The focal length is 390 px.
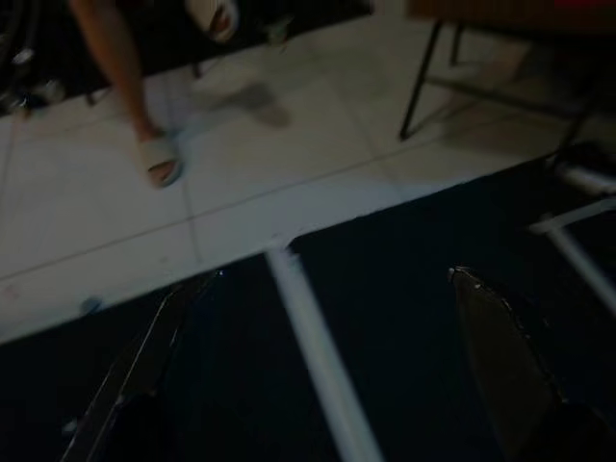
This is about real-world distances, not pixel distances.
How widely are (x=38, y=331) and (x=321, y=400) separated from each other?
0.693 metres

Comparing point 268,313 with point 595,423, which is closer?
point 595,423

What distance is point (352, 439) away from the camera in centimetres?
69.3

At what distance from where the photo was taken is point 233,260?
0.940 meters

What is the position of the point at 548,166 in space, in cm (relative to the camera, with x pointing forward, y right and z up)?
(98.5, 61.5, 15.2)

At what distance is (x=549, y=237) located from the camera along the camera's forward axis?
87.6 centimetres

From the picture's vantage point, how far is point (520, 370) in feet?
0.243

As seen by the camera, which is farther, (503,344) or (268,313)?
(268,313)

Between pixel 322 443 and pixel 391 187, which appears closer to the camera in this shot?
pixel 322 443

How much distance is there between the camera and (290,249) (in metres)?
0.930

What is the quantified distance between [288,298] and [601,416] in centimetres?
81.6

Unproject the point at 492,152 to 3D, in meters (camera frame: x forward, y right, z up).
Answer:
(1.032, 0.495, 0.195)

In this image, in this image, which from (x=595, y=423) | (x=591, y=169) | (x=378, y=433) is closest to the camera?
(x=595, y=423)

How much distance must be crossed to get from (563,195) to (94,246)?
1196 millimetres

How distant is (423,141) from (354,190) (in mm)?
255

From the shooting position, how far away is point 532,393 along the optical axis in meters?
0.070

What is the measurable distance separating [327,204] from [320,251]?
0.463ft

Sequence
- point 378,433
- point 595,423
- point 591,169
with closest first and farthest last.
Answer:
1. point 595,423
2. point 378,433
3. point 591,169

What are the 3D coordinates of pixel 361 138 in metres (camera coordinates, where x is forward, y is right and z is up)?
(1.115, 0.158, 0.251)

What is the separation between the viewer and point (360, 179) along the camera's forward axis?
1.028m

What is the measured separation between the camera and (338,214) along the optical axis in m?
0.974

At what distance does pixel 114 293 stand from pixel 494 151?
3.419 feet

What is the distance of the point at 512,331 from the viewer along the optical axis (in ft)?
0.253
